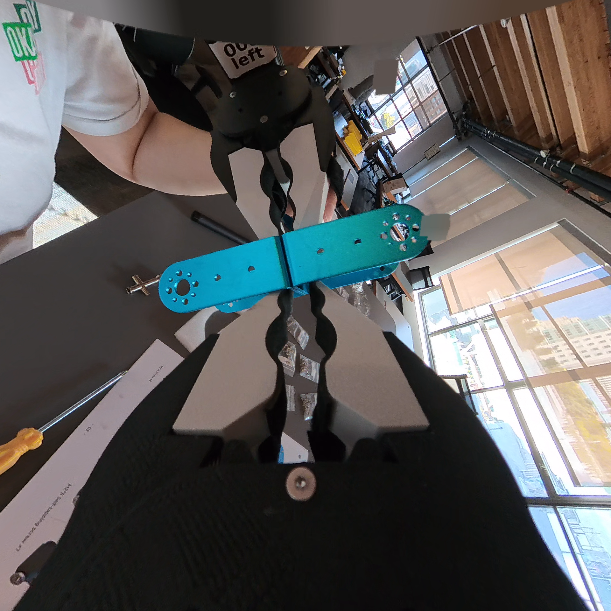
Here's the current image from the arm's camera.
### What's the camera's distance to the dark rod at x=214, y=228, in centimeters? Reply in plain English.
Relative to the camera, the dark rod at x=214, y=228 sits at a depth of 42.9 cm.

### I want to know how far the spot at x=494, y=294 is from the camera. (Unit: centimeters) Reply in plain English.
From the lens, the spot at x=494, y=294 is about 412.9 cm away.

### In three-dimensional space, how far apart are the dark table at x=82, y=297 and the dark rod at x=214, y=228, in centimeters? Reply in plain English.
Measured point to point, the dark table at x=82, y=297 and the dark rod at x=214, y=228 are 22.0 cm apart.

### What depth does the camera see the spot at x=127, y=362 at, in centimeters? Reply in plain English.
The depth of the spot at x=127, y=362 is 26.9 cm.

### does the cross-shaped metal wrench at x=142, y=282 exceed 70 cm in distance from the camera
no

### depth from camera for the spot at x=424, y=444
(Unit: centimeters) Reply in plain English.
The spot at x=424, y=444 lies at roughly 6.1 cm from the camera.

